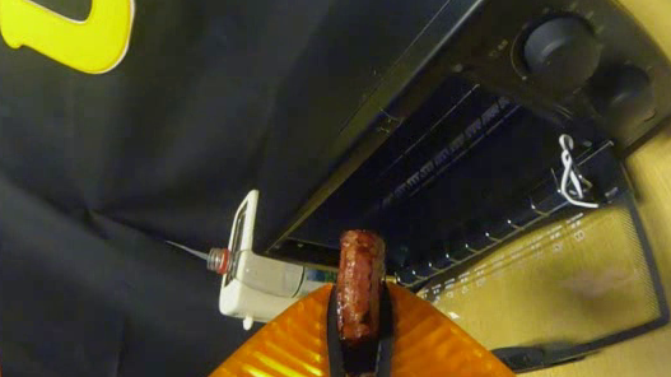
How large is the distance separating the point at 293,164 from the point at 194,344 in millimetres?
905

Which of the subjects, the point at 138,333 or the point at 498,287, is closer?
the point at 498,287

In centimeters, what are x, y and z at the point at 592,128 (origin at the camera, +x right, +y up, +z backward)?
(15.4, 3.4, -20.7)

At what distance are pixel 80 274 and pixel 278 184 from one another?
2.506 feet

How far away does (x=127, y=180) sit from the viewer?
732 millimetres

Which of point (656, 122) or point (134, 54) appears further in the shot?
point (134, 54)

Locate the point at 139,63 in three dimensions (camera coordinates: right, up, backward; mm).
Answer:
(-313, 209, -560)

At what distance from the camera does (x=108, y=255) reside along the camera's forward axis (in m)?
0.797

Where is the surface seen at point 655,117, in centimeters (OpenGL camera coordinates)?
(20.3, 4.0, -19.7)

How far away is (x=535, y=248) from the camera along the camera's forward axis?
30.2cm

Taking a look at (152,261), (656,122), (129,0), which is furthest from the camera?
(152,261)

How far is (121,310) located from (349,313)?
39.33 inches

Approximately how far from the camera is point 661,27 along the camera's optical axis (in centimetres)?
21.6

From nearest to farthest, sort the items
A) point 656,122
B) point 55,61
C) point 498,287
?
point 656,122 < point 498,287 < point 55,61

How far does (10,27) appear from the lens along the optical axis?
0.487 meters

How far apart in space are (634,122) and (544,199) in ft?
0.279

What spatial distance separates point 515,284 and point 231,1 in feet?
1.660

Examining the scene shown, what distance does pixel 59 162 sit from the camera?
0.681 m

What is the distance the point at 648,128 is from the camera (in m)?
0.204

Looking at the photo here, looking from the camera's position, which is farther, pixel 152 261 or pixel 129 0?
pixel 152 261

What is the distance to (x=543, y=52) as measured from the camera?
15.4cm

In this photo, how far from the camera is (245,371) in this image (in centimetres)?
9.1

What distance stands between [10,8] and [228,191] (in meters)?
0.566
